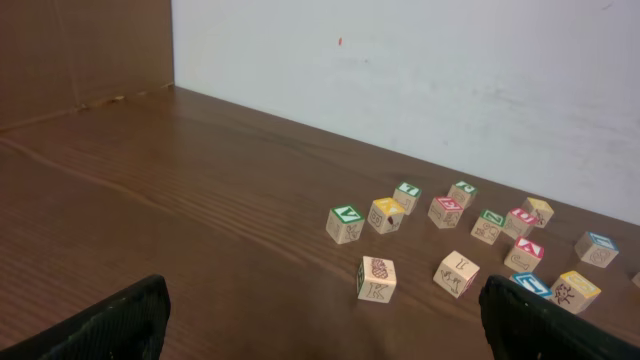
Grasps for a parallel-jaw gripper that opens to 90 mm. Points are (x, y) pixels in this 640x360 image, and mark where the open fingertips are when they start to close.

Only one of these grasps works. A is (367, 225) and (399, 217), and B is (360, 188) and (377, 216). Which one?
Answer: A

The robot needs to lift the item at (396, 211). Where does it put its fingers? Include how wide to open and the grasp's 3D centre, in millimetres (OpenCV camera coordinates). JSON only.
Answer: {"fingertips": [[365, 205], [402, 239]], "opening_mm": 71, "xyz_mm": [76, 51, 407]}

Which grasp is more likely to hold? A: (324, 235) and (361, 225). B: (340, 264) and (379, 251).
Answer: A

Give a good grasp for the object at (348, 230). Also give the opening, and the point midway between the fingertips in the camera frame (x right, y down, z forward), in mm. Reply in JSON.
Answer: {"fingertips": [[326, 212], [356, 251]], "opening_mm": 71, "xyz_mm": [21, 58, 377]}

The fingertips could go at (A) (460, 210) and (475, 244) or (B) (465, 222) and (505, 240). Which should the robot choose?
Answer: B

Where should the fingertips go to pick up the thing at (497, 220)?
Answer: [[466, 221], [504, 240]]

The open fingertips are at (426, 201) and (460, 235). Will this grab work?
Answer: Yes

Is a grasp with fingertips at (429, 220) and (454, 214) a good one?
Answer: Yes

